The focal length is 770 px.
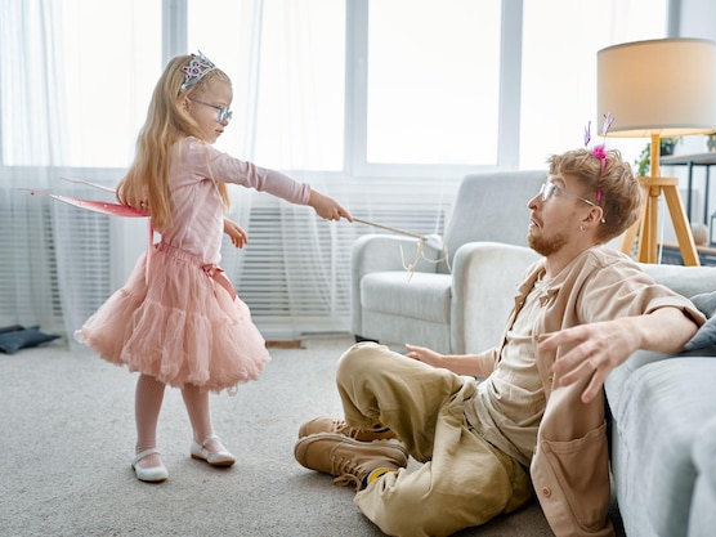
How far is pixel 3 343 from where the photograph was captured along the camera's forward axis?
357cm

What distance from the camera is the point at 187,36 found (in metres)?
4.00

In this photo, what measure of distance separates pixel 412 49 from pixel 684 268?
272 cm

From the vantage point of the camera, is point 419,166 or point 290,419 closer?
point 290,419

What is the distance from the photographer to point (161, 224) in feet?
6.48

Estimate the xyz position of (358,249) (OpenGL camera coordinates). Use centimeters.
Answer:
(0, 8, -338)

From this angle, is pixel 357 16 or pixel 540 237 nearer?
pixel 540 237

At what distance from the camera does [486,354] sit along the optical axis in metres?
1.80

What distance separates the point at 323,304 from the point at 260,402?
1.36 m

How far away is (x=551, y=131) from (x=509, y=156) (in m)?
0.25

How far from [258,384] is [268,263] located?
1.23 meters

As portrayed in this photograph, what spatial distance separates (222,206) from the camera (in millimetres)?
2083

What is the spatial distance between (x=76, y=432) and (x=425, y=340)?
1278 mm

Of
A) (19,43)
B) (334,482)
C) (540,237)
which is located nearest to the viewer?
(540,237)

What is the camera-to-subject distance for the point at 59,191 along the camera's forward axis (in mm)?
3878

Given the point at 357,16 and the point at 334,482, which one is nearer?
the point at 334,482

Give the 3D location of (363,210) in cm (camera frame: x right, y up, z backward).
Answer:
(3, 31, -407)

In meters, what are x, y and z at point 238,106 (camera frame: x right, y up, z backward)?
(-0.59, 0.81, -3.87)

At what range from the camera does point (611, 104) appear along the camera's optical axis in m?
2.89

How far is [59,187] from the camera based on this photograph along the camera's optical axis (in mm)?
3860

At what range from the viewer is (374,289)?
314cm

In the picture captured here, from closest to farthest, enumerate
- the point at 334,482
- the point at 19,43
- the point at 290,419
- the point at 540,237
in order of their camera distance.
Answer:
1. the point at 540,237
2. the point at 334,482
3. the point at 290,419
4. the point at 19,43

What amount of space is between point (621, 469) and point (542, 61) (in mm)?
3175
